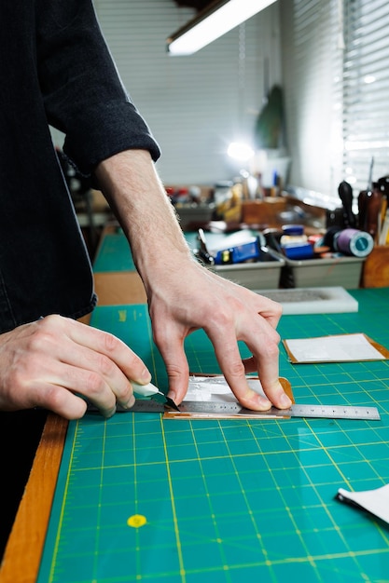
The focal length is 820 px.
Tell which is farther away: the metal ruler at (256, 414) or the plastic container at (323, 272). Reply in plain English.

The farther one is the plastic container.

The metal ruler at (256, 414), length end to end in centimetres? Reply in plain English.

22.9 centimeters.

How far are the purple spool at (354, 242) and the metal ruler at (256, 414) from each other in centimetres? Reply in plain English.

roughly 41.9 centimeters

